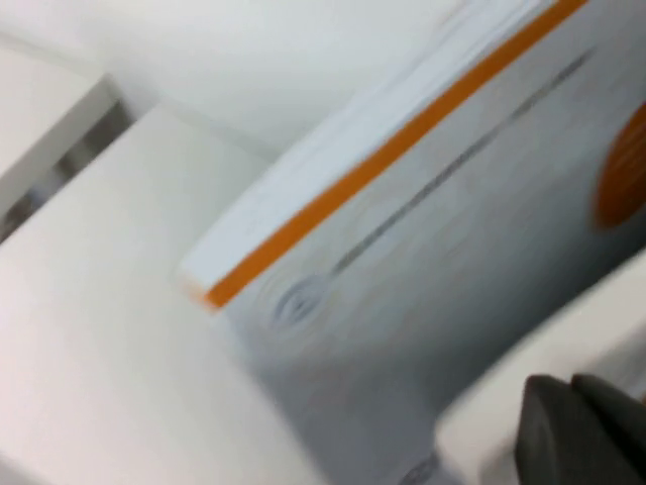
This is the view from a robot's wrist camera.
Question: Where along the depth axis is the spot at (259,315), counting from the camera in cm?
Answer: about 15.6 centimeters

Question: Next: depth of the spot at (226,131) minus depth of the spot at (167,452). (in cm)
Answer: about 17.2 centimeters

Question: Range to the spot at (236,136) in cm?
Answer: about 58.6 centimeters

